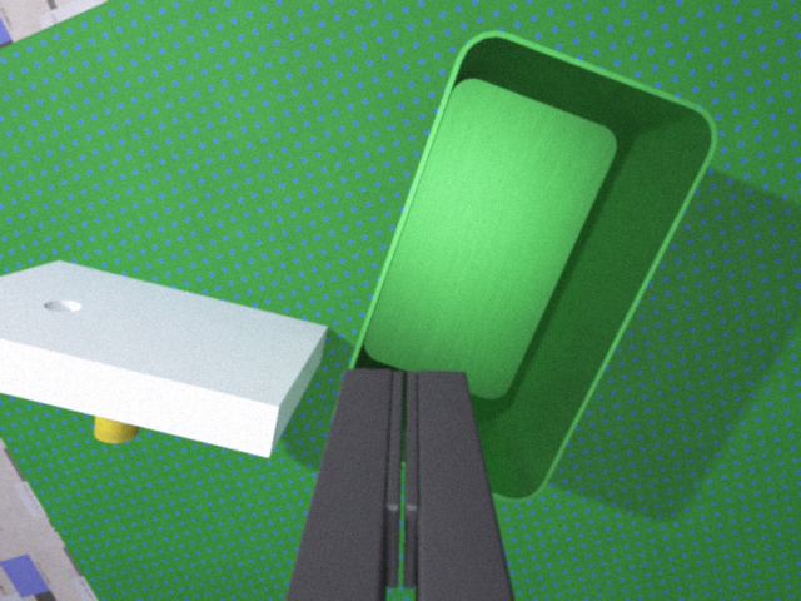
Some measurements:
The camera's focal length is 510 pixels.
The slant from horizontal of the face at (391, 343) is 0°.
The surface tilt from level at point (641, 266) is 90°.
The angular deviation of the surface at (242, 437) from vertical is 90°.
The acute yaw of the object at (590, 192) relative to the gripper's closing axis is 72°.
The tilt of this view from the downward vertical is 16°.
